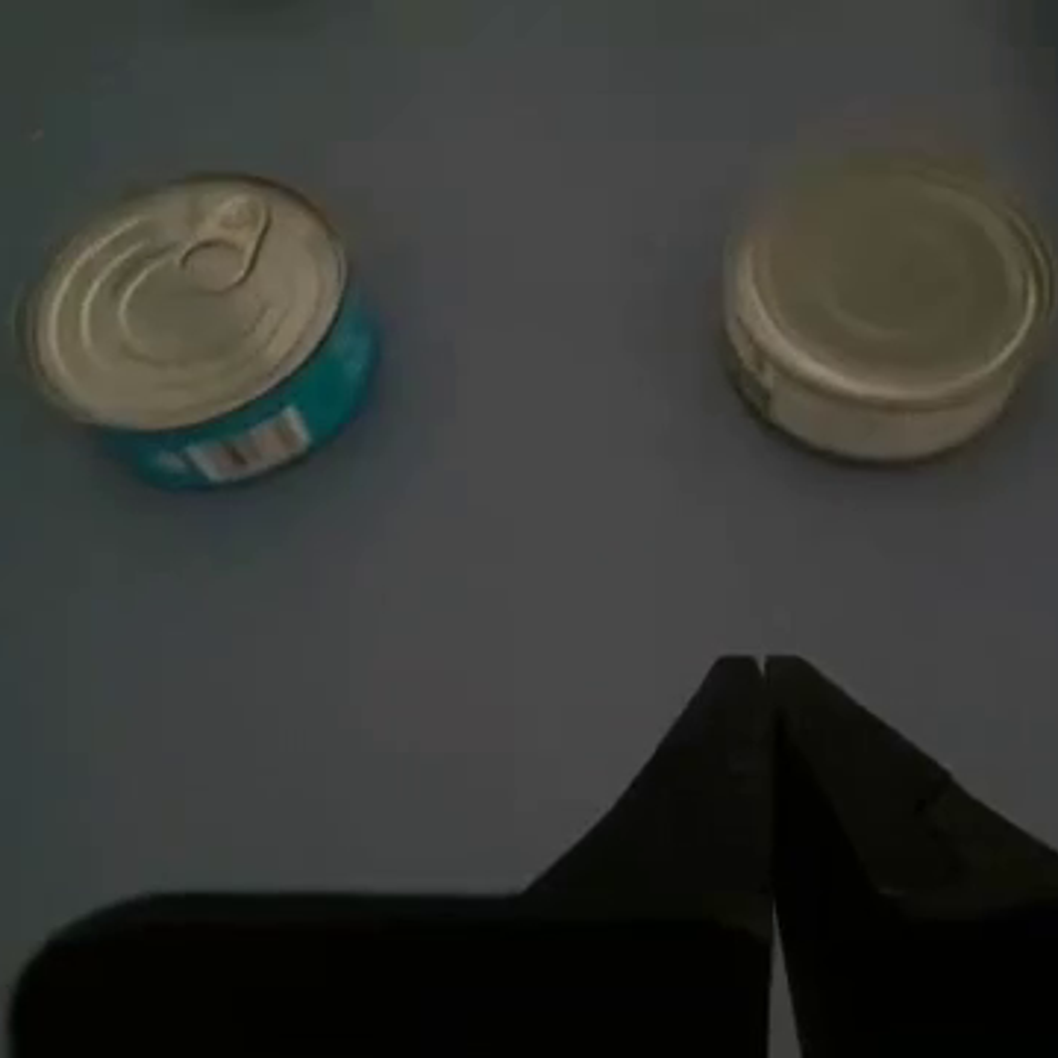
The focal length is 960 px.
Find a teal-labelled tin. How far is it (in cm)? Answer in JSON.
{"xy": [192, 324], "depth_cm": 24.8}
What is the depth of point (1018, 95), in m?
0.321
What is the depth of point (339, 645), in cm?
24.0
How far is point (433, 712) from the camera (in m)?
0.233
